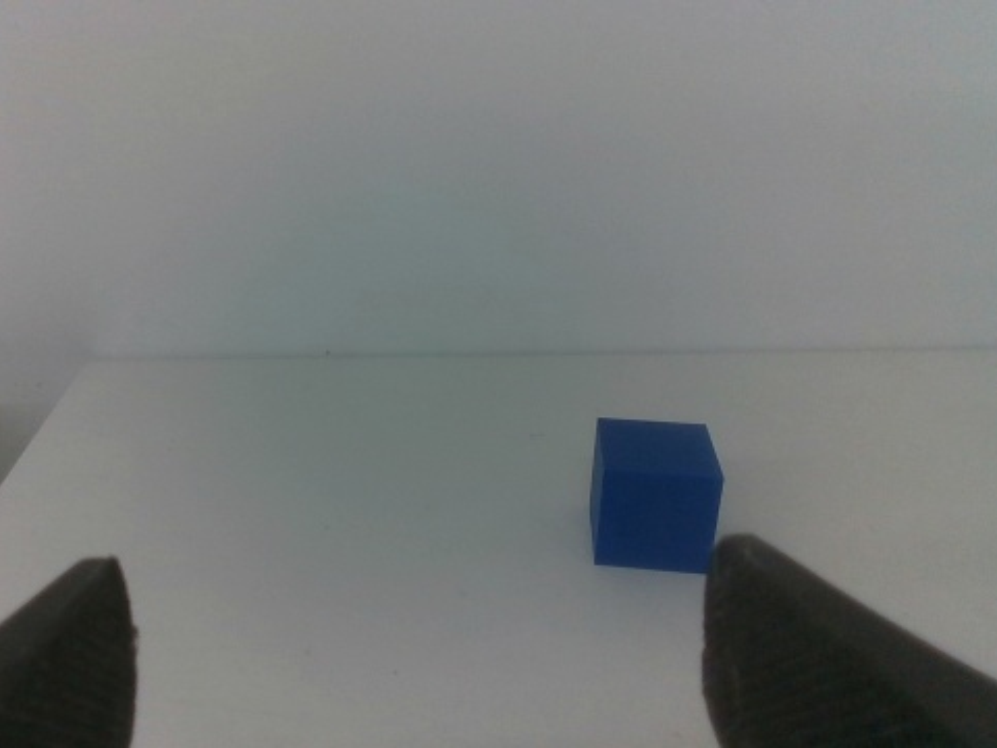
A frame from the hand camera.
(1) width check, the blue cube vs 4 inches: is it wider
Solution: no
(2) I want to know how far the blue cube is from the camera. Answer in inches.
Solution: 16.0 inches
